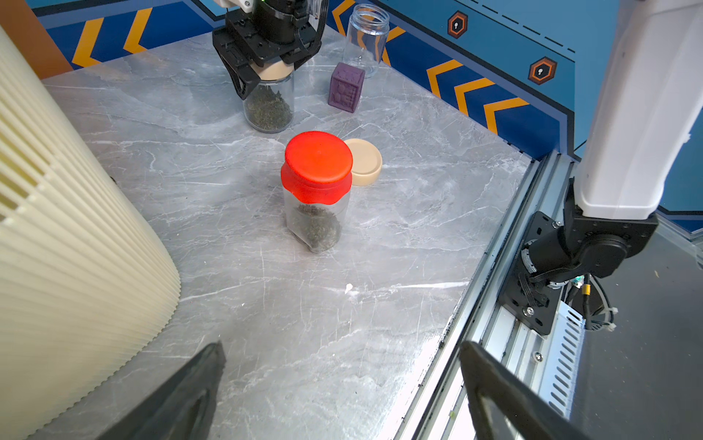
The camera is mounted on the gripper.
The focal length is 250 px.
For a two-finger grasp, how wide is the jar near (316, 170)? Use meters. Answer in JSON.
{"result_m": 0.064}

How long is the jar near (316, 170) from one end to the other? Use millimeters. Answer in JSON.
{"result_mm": 139}

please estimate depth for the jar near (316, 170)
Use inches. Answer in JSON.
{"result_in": 8.8}

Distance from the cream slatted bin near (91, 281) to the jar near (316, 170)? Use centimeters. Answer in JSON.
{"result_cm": 16.7}

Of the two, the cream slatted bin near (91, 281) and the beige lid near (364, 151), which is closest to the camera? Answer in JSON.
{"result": "cream slatted bin"}

